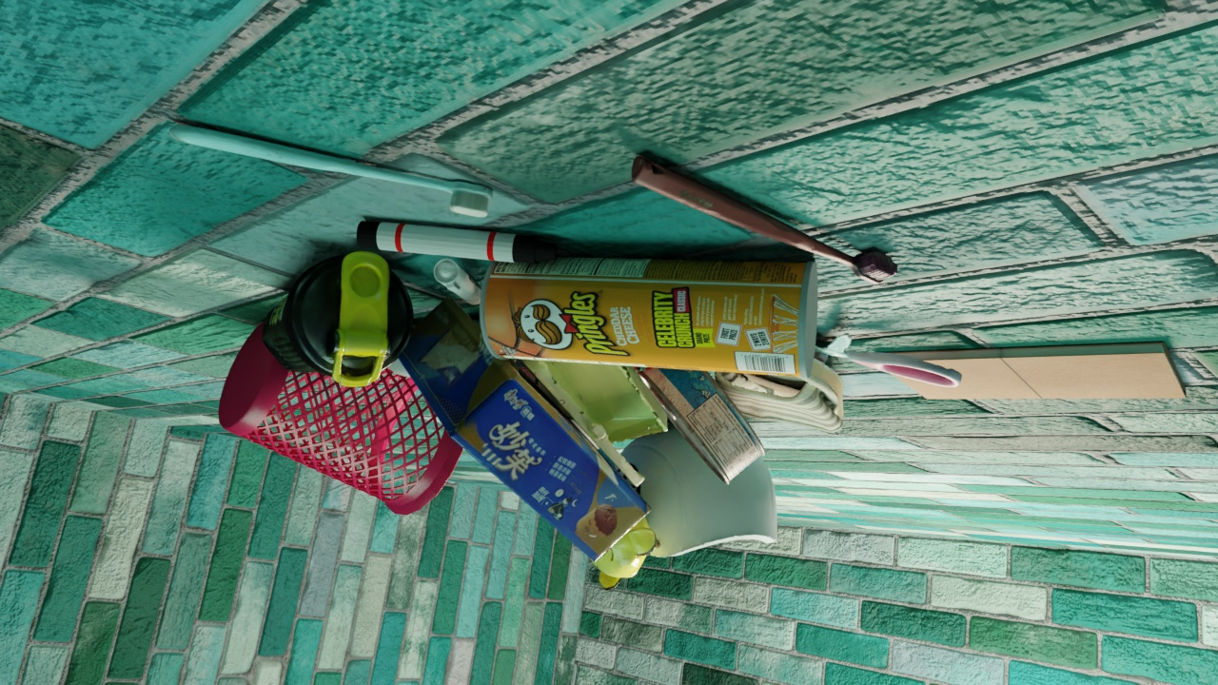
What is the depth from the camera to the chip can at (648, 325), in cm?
58.6
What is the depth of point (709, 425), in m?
0.770
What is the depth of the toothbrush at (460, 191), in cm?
50.0
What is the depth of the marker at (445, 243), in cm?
58.6
